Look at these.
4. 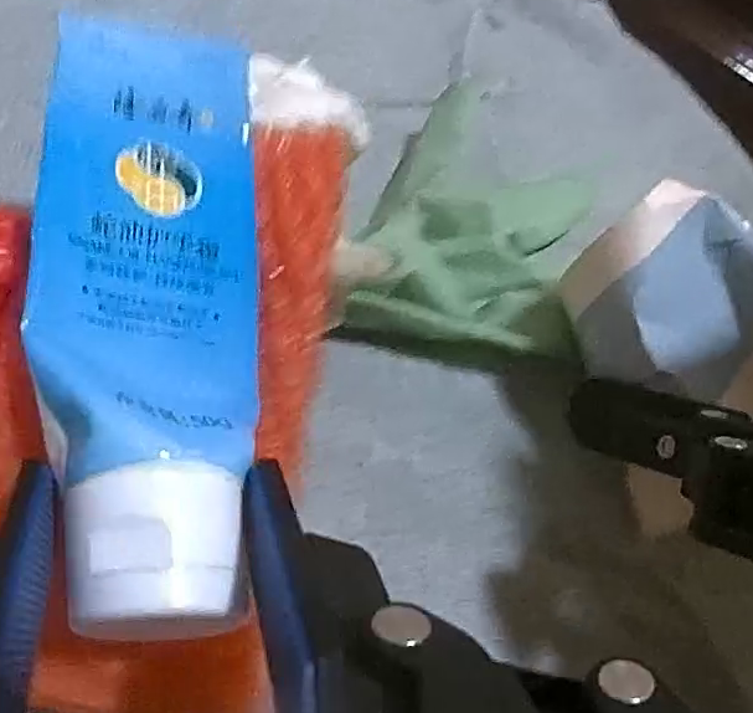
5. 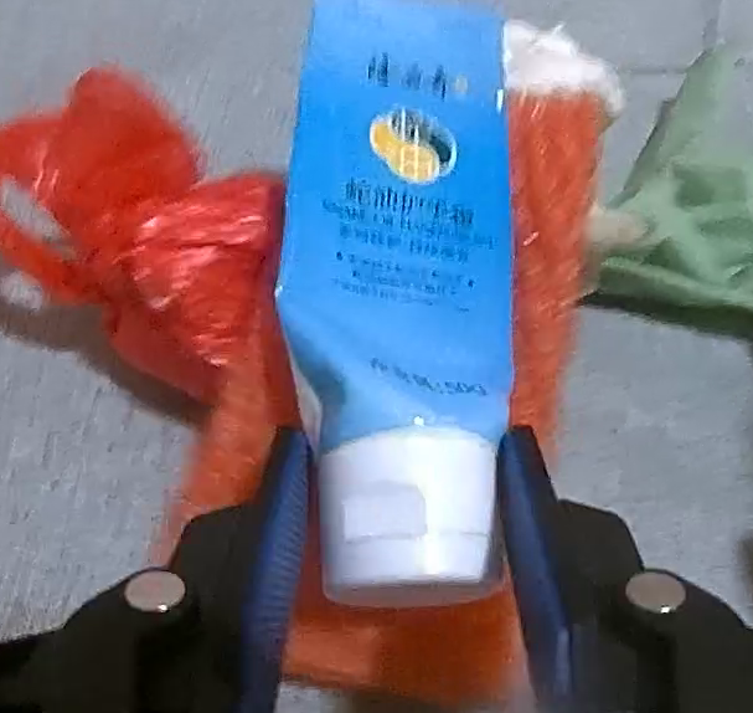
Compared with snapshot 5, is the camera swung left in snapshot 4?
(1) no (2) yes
(1) no
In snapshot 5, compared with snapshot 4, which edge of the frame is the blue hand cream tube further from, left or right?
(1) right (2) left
(2) left
